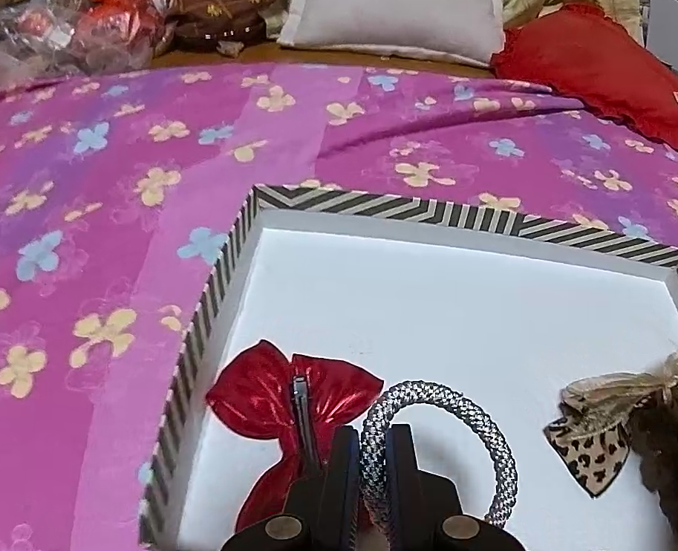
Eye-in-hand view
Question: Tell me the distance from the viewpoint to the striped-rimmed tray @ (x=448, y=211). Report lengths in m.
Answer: Maybe 0.290 m.

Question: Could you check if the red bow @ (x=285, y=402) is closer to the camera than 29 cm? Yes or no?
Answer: Yes.

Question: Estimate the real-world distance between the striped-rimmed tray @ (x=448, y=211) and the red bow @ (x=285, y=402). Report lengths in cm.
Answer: roughly 16.3 cm

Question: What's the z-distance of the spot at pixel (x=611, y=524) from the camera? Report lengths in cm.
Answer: The camera is 17.3 cm from the spot at pixel (x=611, y=524).

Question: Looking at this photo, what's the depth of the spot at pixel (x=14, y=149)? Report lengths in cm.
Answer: It's roughly 41.7 cm from the lens.

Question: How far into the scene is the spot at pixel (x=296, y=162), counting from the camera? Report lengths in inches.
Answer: Roughly 14.5 in from the viewpoint.

